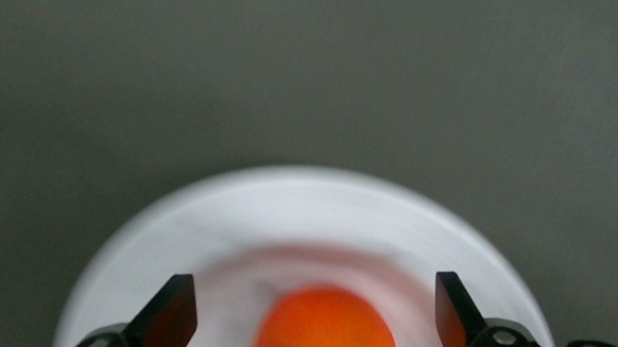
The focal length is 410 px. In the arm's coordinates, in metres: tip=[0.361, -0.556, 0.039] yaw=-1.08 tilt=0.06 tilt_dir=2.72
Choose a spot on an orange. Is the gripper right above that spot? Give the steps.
Orange: at (324, 342)
Spot straight below the gripper: (323, 273)
Offset right in the image ≈ 0.003 m
Offset up in the image ≈ -0.015 m
Image right, in the arm's axes = (cos(yaw), sin(yaw)) = (cos(-1.08), sin(-1.08)) = (0.471, -0.882)
Image up, in the arm's axes = (-sin(yaw), cos(yaw)) = (0.882, 0.471)
Move = offset right · image right + offset up · image up = 0.003 · (0.471, -0.882) + (-0.015) · (0.882, 0.471) = (-0.012, -0.010) m
New position = tip + move = (0.361, -0.556) + (-0.012, -0.010) = (0.349, -0.566) m
Length of the move = √((-0.012)² + (-0.010)²) = 0.016 m
Lined up (within 0.02 m)? 0.016 < 0.02, so yes
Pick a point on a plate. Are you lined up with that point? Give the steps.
Plate: at (258, 235)
Spot straight below the gripper: (323, 273)
Offset right in the image ≈ -0.026 m
Offset up in the image ≈ 0.021 m
Image right, in the arm's axes = (cos(yaw), sin(yaw)) = (cos(-1.08), sin(-1.08)) = (0.471, -0.882)
Image up, in the arm's axes = (-sin(yaw), cos(yaw)) = (0.882, 0.471)
Move = offset right · image right + offset up · image up = -0.026 · (0.471, -0.882) + 0.021 · (0.882, 0.471) = (0.006, 0.033) m
New position = tip + move = (0.361, -0.556) + (0.006, 0.033) = (0.367, -0.523) m
Length of the move = √(0.006² + 0.033²) = 0.034 m
Lined up (within 0.02 m)? 0.034 ≥ 0.02, so no
